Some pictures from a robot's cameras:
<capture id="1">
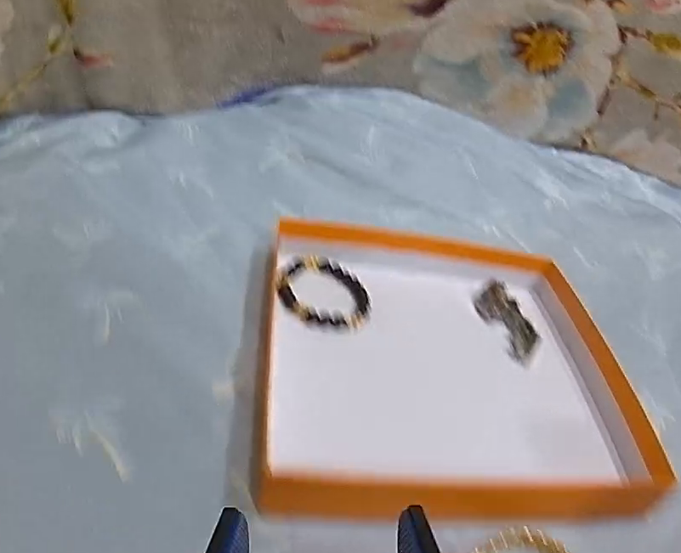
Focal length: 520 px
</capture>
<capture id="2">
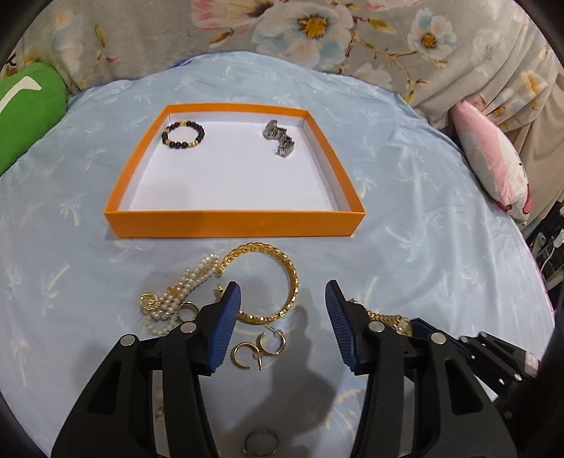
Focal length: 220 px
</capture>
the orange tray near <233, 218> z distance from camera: 5.8 inches
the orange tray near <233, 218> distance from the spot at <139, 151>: 5.3 inches
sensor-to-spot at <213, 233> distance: 6.2 inches
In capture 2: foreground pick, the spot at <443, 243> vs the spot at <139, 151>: The spot at <139, 151>
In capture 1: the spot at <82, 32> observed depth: 17.1 inches
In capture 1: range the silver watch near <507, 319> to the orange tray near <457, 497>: 6.9 inches
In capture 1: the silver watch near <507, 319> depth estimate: 13.6 inches
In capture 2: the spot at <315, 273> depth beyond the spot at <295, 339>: 1.3 inches
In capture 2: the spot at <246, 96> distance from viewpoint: 12.7 inches
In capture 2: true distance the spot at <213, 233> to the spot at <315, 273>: 3.3 inches
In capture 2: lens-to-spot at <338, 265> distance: 6.7 inches
